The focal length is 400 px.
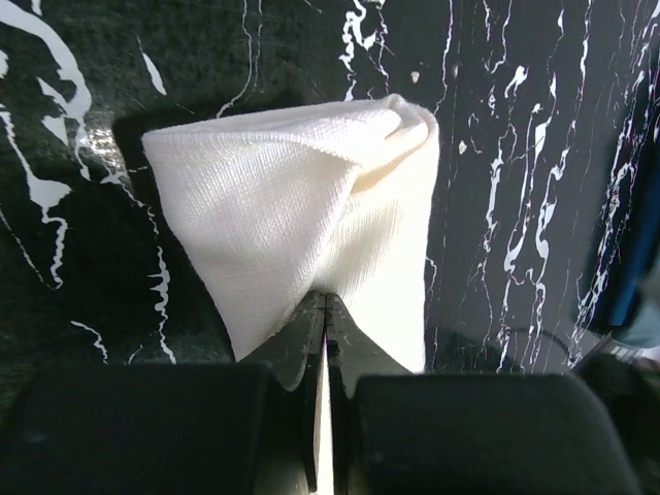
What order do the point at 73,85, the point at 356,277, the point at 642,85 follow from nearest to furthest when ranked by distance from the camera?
the point at 73,85 < the point at 356,277 < the point at 642,85

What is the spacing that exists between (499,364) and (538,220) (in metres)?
0.110

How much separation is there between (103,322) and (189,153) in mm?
54

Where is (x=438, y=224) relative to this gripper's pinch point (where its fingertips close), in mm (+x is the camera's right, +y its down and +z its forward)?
(55, -33, 51)

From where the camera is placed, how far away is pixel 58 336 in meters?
0.106

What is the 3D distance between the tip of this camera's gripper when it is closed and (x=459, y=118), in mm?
110

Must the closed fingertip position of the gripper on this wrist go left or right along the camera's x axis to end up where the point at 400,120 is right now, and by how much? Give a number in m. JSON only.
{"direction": "right", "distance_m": 0.023}

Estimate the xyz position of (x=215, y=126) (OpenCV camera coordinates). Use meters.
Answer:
(-0.031, -0.033, 0.107)

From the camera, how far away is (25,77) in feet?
0.289

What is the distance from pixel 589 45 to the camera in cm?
25.0

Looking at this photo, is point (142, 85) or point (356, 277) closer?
point (142, 85)

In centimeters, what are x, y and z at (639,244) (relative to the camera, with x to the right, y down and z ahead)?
(32.2, -0.7, 41.5)

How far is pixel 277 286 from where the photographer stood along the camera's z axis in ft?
0.408

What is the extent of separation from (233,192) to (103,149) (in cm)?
3.4

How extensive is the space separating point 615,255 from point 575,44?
25.8 cm

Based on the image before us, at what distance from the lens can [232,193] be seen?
0.112 m

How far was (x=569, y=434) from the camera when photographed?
0.101 ft

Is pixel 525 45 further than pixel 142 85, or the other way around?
pixel 525 45

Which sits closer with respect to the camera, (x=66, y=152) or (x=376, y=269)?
(x=66, y=152)

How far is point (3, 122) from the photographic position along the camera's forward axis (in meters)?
0.088

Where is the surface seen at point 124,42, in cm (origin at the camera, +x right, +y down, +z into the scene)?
(-5.1, -5.1, 9.7)

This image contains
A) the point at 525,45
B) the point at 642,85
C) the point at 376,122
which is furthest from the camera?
the point at 642,85

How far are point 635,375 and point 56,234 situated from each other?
8.75 inches

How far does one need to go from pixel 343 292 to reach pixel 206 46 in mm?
84

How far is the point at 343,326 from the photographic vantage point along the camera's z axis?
0.352ft

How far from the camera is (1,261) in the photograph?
0.094 metres

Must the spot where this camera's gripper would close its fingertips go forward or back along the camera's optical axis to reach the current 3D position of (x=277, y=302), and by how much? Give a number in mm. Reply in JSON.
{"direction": "back", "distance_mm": 23}
